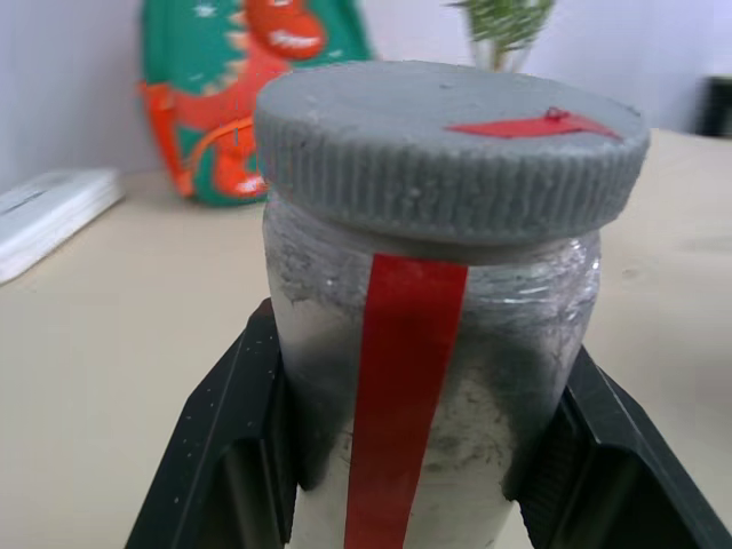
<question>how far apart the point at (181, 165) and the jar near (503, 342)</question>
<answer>Close to 454mm.</answer>
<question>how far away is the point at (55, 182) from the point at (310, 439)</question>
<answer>I get 528mm.</answer>
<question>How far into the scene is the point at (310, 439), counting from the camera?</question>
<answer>Maybe 67mm.</answer>
